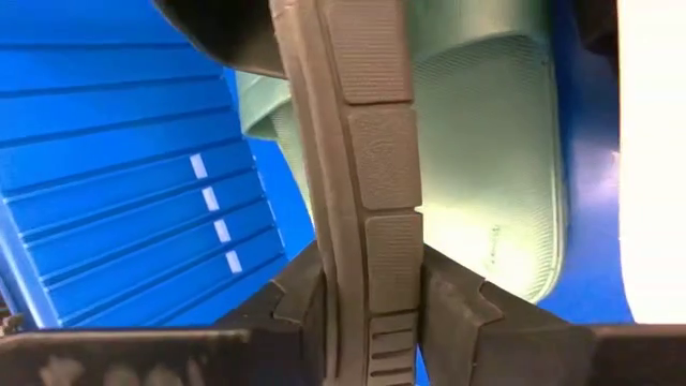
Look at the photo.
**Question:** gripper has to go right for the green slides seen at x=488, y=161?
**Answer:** yep

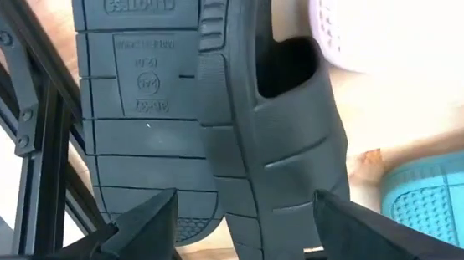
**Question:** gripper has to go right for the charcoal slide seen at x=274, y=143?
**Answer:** yep

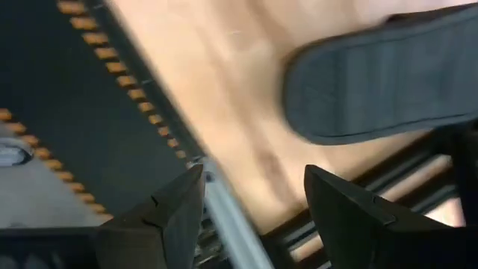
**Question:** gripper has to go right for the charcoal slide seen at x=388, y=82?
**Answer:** yep

